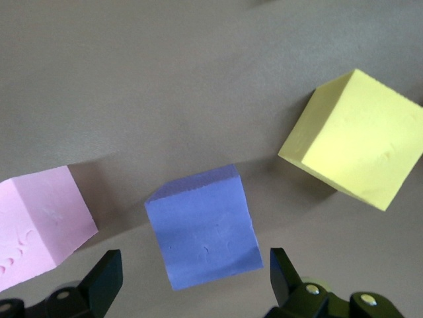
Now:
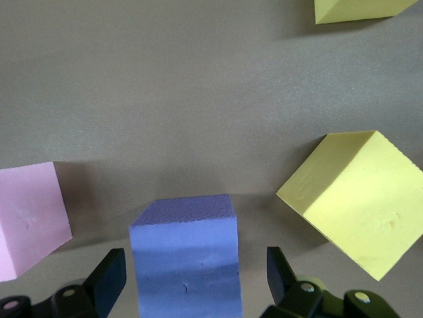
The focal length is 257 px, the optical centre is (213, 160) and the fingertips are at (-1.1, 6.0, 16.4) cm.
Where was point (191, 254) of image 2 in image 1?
[205, 218]
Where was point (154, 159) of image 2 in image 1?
[157, 144]
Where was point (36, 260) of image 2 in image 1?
[70, 251]
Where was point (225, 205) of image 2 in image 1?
[230, 171]
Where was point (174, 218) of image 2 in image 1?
[184, 188]
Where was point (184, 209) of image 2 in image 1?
[192, 181]
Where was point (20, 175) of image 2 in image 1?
[40, 179]
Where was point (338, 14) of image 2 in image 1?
out of view
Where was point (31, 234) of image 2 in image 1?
[61, 229]
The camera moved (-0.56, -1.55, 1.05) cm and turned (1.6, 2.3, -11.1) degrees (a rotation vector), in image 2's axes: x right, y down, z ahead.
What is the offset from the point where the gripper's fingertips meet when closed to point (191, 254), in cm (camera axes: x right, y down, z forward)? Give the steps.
Same point in image 1: (205, 218)
Lens distortion: small
With the camera's turn undone = (205, 218) rotated by (-1.6, -2.3, 11.1) degrees = (183, 222)
Parallax in y = 222 - 254 = -32 px
Pixels from centre = 222 - 160 = 62 px
Depth = (focal length * move down - pixels from centre * move ahead) / parallax = (257 * (-1.55) - 62 * 1.05) / (-32) = (-398.35 - 65.1) / (-32) = -463.45 / (-32) = 14.5 cm
Right of the camera = (x - centre x) * depth / focal length = (191 - 213) * 14.5 / 257 = -1.2 cm
Down from the camera = (y - centre y) * depth / focal length = (254 - 160) * 14.5 / 257 = 5.3 cm
From the fingertips = (right, down, depth) - fingertips = (-1.2, 5.3, 14.5) - (-1.1, 6.0, 16.4) = (-0.1, -0.7, -1.9) cm
Is that point where the fingertips would close? yes
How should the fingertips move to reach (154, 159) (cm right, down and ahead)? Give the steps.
Same point in image 1: (157, 144)
Lens distortion: small
With the camera's turn undone = (157, 144) rotated by (-1.6, -2.3, 11.1) degrees = (150, 139)
Parallax in y = 139 - 159 = -20 px
Pixels from centre = 139 - 160 = -21 px
Depth = (focal length * move down - pixels from centre * move ahead) / parallax = (257 * (-1.55) - (-21) * 1.05) / (-20) = (-398.35 - (-22.05)) / (-20) = -376.3 / (-20) = 18.8 cm
Right of the camera = (x - centre x) * depth / focal length = (154 - 213) * 18.8 / 257 = -4.3 cm
Down from the camera = (y - centre y) * depth / focal length = (159 - 160) * 18.8 / 257 = -0.1 cm
From the fingertips = (right, down, depth) - fingertips = (-4.3, -0.1, 18.8) - (-1.1, 6.0, 16.4) = (-3.2, -6.1, 2.4) cm
Is that point where the fingertips would close? no
